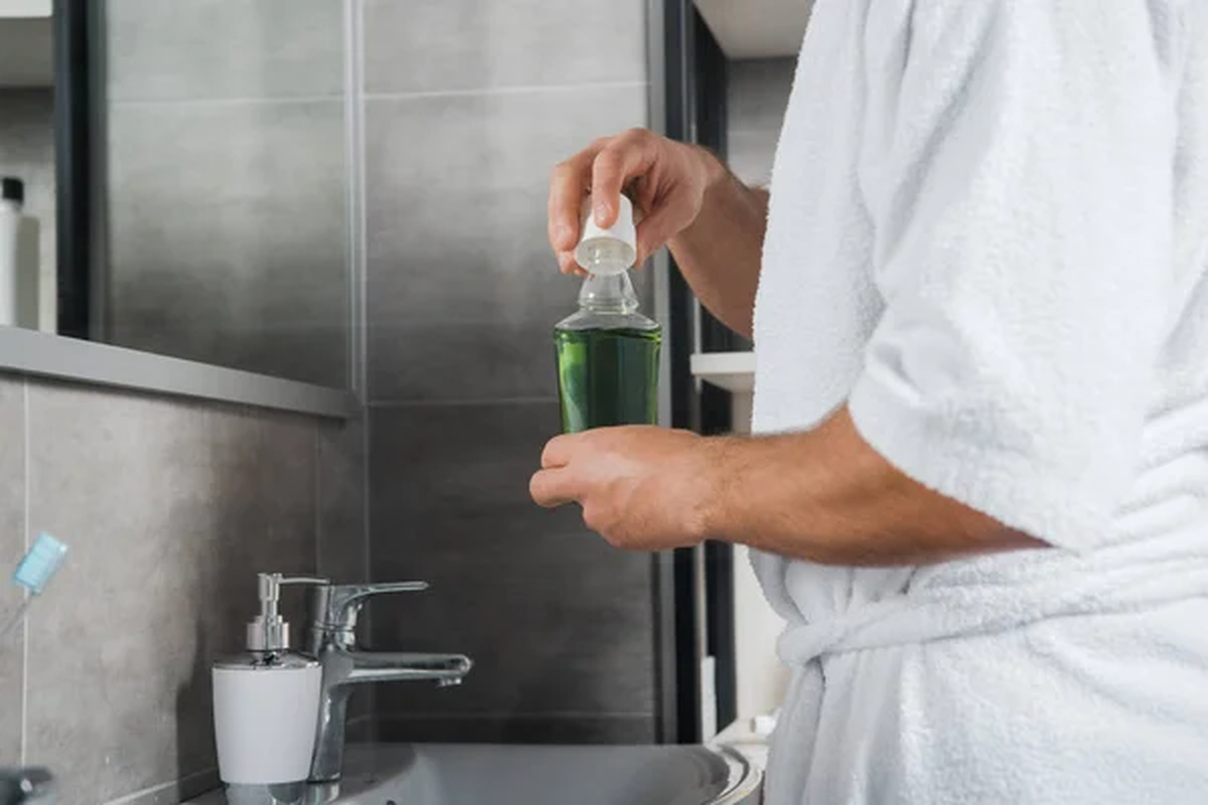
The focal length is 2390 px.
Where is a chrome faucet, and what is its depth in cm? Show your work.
Pixel: (359, 665)
Opposite edges: (323, 781), (383, 584)
Apparent size = √((383 - 323)² + (781 - 584)²) = 206 px
Physical size ≈ 15.0 cm
Distance from the camera = focal length × physical size / apparent size = 2390 × 15.0 / 206 = 174.0 cm
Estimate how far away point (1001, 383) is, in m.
1.14
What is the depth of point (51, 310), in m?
1.60
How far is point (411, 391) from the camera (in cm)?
203.0
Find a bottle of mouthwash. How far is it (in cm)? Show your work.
Pixel: (609, 337)
Opposite edges: (607, 425), (623, 196)
Apparent size = √((623 - 607)² + (425 - 196)²) = 230 px
Physical size ≈ 14.8 cm
Distance from the camera = focal length × physical size / apparent size = 2390 × 14.8 / 230 = 153.8 cm
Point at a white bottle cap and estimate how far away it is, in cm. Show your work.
Pixel: (609, 242)
Opposite edges: (592, 272), (629, 200)
Apparent size = √((629 - 592)² + (272 - 200)²) = 81 px
Physical size ≈ 5.0 cm
Distance from the camera = focal length × physical size / apparent size = 2390 × 5.0 / 81 = 147.5 cm
